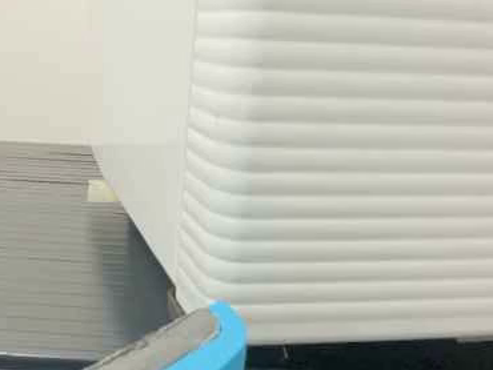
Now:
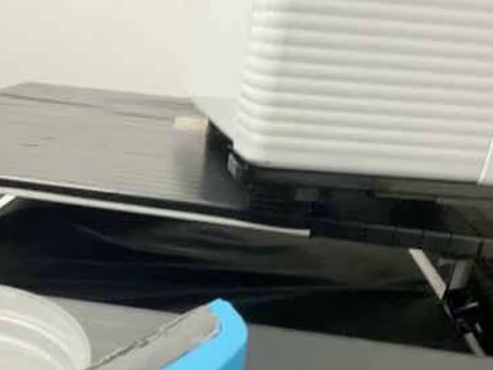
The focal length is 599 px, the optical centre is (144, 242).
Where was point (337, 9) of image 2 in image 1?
[335, 117]
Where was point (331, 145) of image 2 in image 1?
[333, 308]
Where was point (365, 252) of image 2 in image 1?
hidden
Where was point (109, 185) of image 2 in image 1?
[5, 343]
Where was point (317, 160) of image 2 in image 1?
[315, 329]
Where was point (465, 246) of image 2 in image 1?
out of view
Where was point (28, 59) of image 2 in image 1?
out of view
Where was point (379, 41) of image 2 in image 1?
[397, 159]
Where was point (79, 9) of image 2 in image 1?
out of view
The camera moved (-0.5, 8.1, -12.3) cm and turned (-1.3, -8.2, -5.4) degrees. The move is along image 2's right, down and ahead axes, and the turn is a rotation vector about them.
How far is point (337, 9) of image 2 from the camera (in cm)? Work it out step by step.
In image 1: (335, 117)
Lens distortion: small
With the camera's turn undone = (335, 117) rotated by (1.3, 8.2, 5.4) degrees = (448, 119)
Disparity in x = 448 - 337 = 111 px
Pixels from centre = 448 - 144 = 304 px
Depth = (focal length * move right - pixels from centre * move ahead) / disparity = (599 * (-0.5) - 304 * (-12.3)) / 111 = (-299.5 - (-3739.2)) / 111 = 3439.7 / 111 = 31.0 cm
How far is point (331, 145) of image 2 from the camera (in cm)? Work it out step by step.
In image 1: (333, 308)
Lens distortion: small
With the camera's turn undone = (333, 308) rotated by (1.3, 8.2, 5.4) degrees = (425, 320)
Disparity in y = 320 - 145 = 175 px
Pixels from centre = 320 - 242 = 78 px
Depth = (focal length * move down - pixels from centre * move ahead) / disparity = (599 * 8.1 - 78 * (-12.3)) / 175 = (4851.9 - (-959.4)) / 175 = 5811.3 / 175 = 33.2 cm
